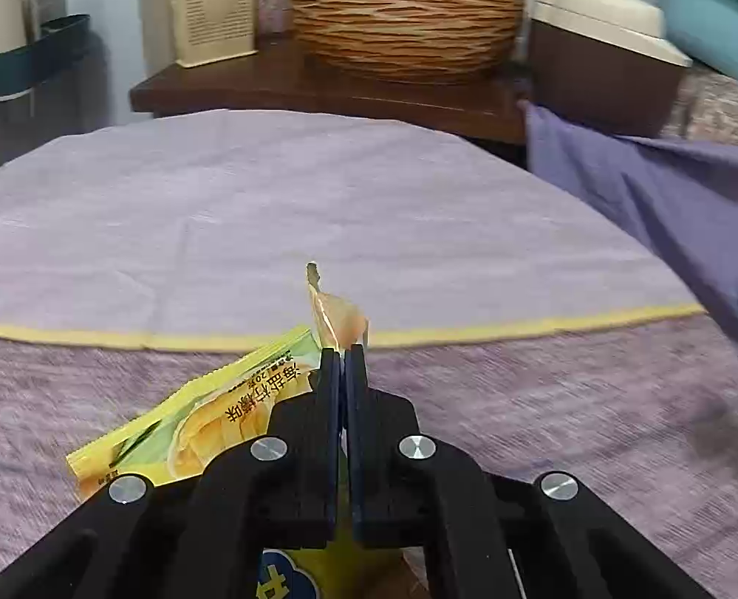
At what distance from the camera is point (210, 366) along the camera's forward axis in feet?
0.766

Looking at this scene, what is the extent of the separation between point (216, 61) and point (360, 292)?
1.932 feet

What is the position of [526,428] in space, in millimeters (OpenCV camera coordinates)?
(82, 69, 223)

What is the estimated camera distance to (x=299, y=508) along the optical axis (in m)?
0.068

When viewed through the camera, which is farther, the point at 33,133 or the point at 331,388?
the point at 33,133

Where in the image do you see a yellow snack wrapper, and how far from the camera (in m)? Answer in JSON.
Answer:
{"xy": [200, 413], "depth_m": 0.137}

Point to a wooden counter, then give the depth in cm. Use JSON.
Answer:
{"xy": [326, 89], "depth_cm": 55.4}

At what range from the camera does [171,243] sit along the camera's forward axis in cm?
29.9

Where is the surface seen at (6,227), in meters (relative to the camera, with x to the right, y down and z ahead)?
(-0.306, -0.051, 0.290)

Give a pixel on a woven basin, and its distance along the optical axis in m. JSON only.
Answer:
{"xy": [406, 21], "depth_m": 0.489}

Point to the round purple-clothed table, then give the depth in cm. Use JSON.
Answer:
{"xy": [230, 207], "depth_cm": 33.5}

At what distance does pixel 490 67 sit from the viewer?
1.928 feet

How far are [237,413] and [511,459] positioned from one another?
141 mm

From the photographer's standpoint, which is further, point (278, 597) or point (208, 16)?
point (208, 16)

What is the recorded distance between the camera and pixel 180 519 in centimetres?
6.5

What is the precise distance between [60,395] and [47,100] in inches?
21.86

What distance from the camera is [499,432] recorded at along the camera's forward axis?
0.220m

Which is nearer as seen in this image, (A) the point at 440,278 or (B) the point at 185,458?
(B) the point at 185,458

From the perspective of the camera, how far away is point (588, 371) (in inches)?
9.88

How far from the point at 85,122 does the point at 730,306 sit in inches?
43.34

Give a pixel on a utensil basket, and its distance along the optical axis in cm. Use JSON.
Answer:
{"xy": [212, 18], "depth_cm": 59.6}

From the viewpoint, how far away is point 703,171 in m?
0.466
